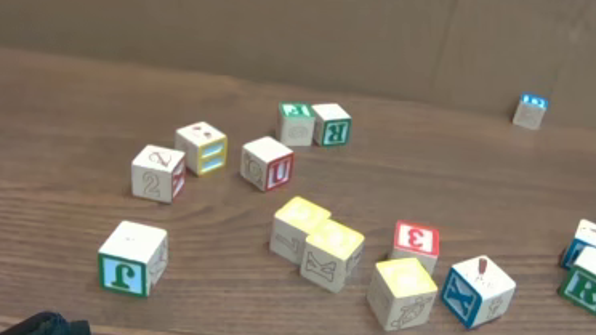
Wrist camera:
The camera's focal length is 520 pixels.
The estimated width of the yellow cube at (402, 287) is 43 mm.
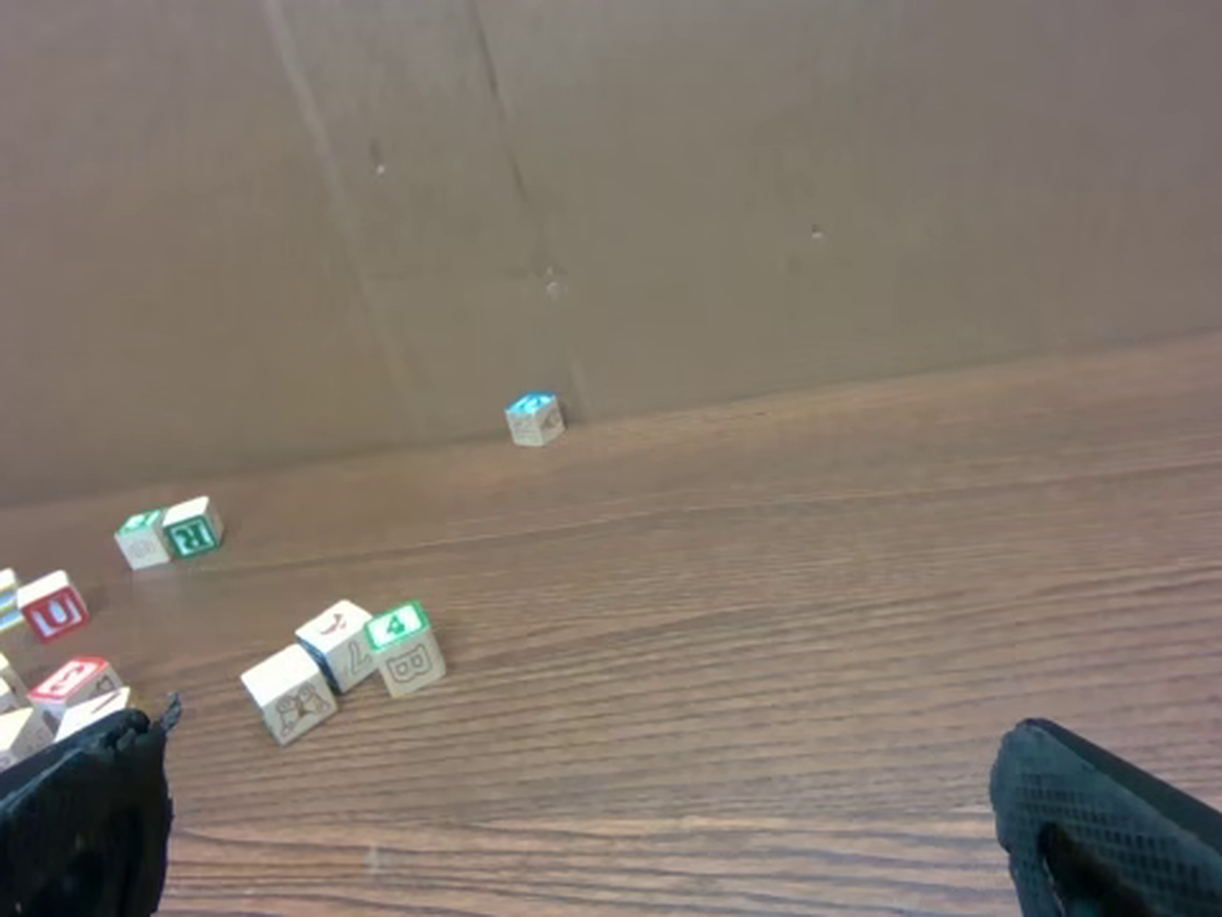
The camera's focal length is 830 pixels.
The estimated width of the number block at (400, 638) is 28 mm.
